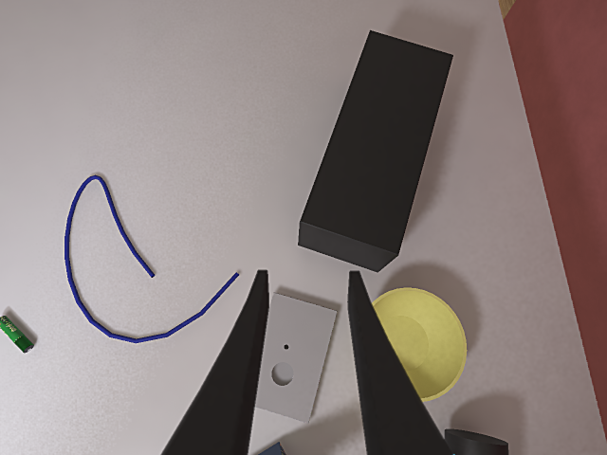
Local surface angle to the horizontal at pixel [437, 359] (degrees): 46
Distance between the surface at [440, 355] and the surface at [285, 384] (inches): 6.1
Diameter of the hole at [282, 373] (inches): 0.8
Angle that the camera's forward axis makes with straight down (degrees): 17
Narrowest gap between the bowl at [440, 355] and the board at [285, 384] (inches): 1.1
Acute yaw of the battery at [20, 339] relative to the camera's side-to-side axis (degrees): 40
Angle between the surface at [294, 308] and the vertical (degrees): 90
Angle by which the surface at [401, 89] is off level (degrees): 0
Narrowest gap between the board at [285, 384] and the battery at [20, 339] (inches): 8.4
